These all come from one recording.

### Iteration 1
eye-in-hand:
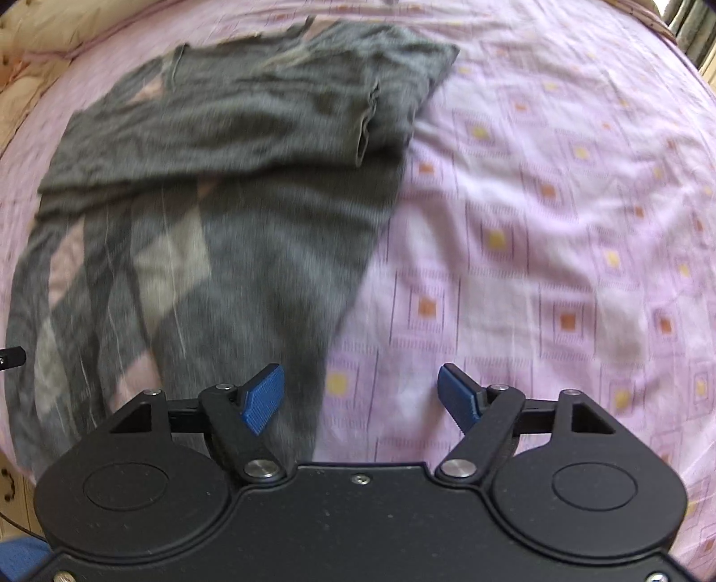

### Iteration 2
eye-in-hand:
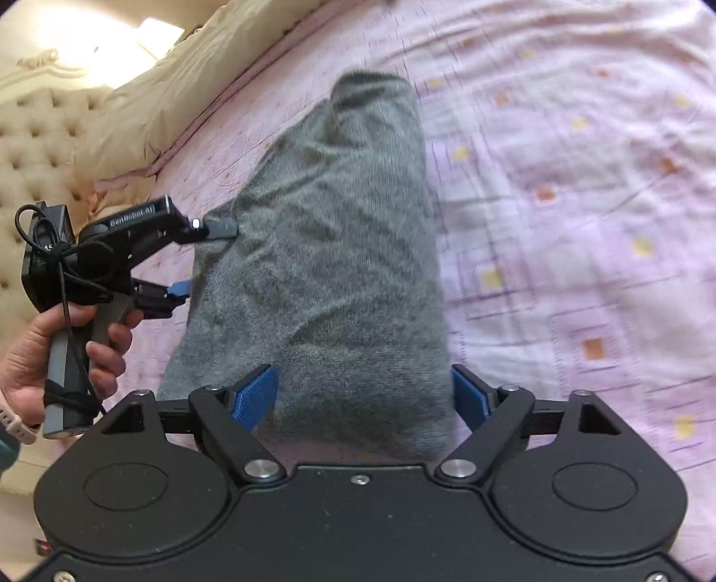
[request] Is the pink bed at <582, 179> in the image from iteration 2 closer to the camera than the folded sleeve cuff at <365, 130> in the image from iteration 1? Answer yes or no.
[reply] yes
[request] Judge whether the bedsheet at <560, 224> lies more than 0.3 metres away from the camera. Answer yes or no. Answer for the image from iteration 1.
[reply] no
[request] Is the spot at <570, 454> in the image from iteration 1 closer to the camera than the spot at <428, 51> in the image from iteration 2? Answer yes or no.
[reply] yes
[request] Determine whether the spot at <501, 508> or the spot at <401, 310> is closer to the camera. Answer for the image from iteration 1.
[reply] spot at <501, 508>
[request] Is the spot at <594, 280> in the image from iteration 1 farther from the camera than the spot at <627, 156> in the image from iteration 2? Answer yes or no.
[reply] yes
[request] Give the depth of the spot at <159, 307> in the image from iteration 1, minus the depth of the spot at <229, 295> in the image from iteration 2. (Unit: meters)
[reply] -0.062
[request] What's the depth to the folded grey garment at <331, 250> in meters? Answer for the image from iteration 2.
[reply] 0.178
